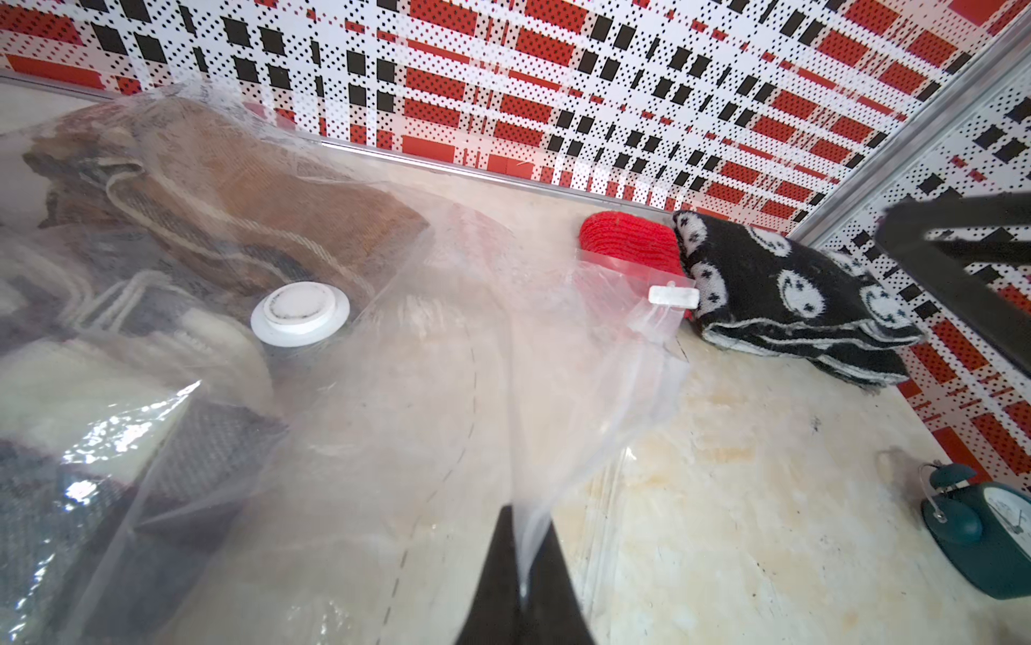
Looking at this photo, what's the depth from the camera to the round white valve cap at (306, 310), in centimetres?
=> 22.2
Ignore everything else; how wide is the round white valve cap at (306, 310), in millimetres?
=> 38
